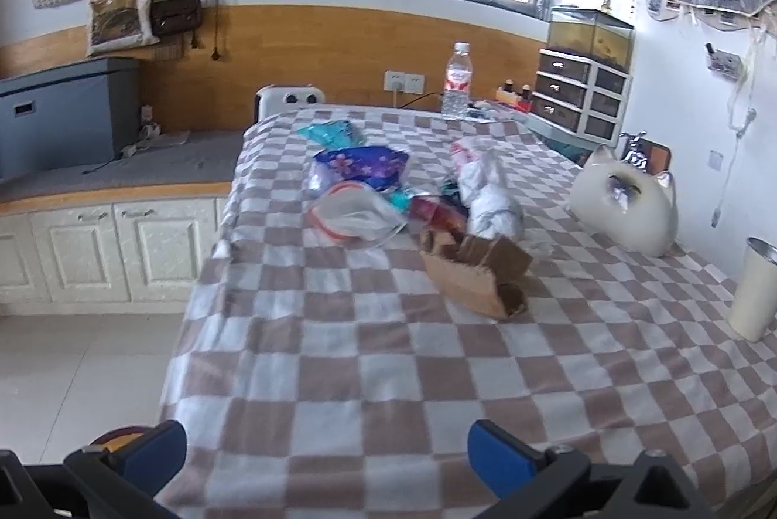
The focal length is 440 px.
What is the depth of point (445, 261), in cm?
31.9
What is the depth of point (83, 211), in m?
1.223
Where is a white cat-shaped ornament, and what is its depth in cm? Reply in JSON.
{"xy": [625, 204], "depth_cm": 46.3}
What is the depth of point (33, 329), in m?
1.391
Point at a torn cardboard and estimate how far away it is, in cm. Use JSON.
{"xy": [479, 272], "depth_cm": 28.3}
